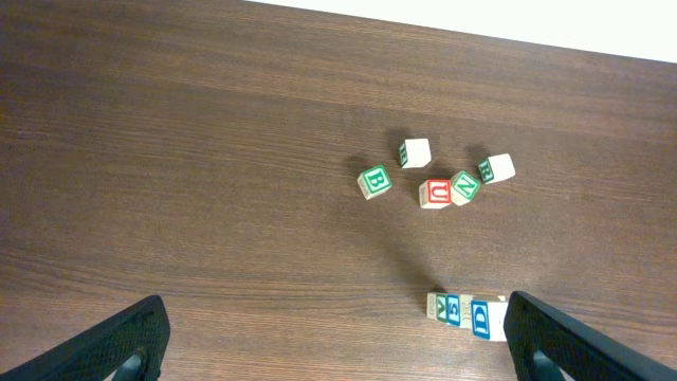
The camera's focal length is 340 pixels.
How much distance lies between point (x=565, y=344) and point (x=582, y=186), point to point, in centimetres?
51.4 cm
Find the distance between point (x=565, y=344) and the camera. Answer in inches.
2.8 in
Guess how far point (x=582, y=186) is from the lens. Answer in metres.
0.487 m
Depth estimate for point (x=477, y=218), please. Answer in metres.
0.457 m
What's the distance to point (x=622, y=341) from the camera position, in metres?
0.438 m
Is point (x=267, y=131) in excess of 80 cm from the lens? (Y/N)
N
